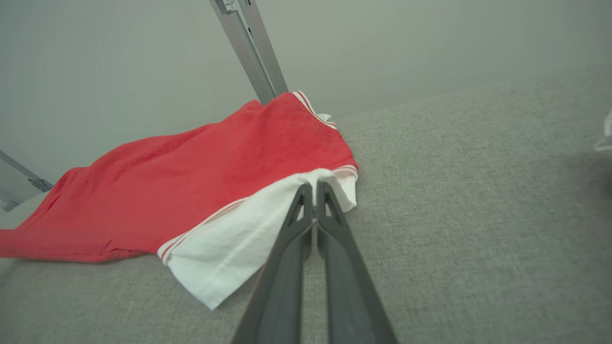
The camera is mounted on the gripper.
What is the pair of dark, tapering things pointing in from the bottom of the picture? They are the fingers of a gripper.
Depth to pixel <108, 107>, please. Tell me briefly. About 60.8 centimeters.
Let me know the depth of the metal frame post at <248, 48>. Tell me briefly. About 48.0 centimeters.
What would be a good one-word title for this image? Cloth
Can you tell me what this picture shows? A gripper with two dark fingers is at the white edge of a red cloth lying on a grey surface, with metal posts behind it.
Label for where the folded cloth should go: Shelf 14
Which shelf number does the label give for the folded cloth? The label says the folded cloth goes on shelf 14.
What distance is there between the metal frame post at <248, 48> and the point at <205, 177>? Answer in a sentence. It comes to 34.8 centimeters.
